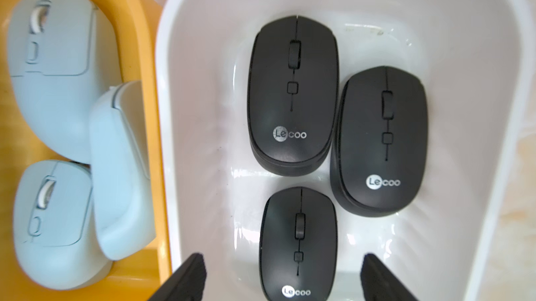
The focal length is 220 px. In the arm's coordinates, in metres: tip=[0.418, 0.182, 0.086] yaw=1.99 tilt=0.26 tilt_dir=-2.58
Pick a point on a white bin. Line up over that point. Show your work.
White bin: pixel (193, 90)
Going straight down, the gripper lands at: (288, 199)
Offset right in the picture ≈ -0.052 m
Offset up in the picture ≈ 0.070 m
Picture right, in the arm's axes = (cos(yaw), sin(yaw)) = (cos(1.99), sin(1.99)) = (-0.407, 0.913)
Picture up, in the arm's axes = (-sin(yaw), cos(yaw)) = (-0.913, -0.407)
Move = offset right · picture right + offset up · picture up = -0.052 · (-0.407, 0.913) + 0.070 · (-0.913, -0.407) = (-0.043, -0.076) m
Target = tip + move = (0.418, 0.182) + (-0.043, -0.076) = (0.375, 0.106) m
Distance to move = √((-0.043)² + (-0.076)²) = 0.087 m
Lined up before moving (within 0.02 m)? 0.087 ≥ 0.02, so no
